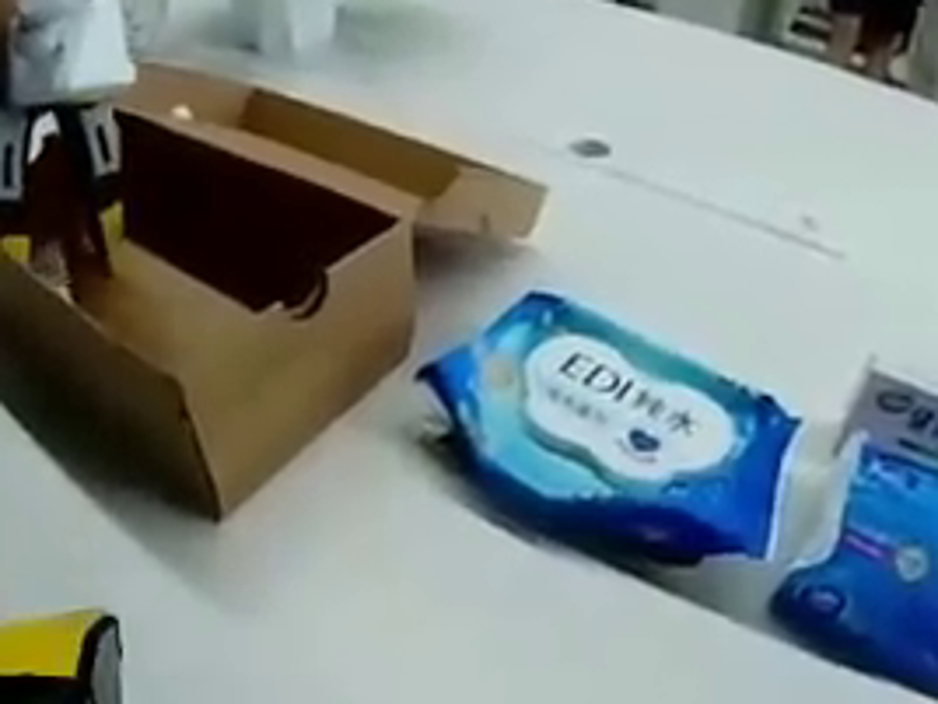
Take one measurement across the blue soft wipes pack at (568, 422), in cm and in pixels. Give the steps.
Actual size ~ 17.3 cm
Endpoints: (439, 360), (773, 521)
Size in pixels = sqrt((773 - 439)**2 + (521 - 360)**2) = 371 px
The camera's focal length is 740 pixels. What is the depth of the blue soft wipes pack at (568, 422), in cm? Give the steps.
Distance = focal length * actual size / size in pixels = 740 * 17.3 / 371 = 34.5 cm
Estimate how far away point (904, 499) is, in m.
0.286
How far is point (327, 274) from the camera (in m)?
0.328
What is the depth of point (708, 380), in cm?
38.1
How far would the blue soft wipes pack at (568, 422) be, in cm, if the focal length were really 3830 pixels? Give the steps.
Distance = focal length * actual size / size in pixels = 3830 * 17.3 / 371 = 178.6 cm
